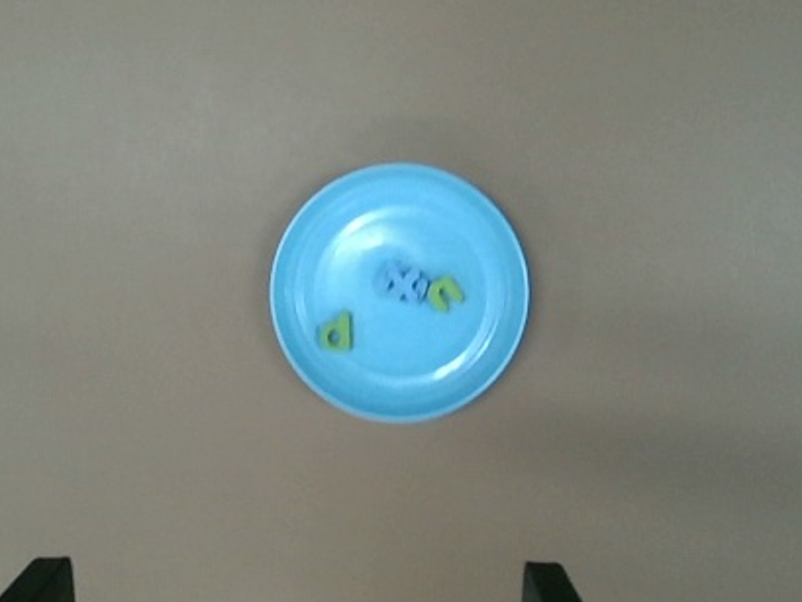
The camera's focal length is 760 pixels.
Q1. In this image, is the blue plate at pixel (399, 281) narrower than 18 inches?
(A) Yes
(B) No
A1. A

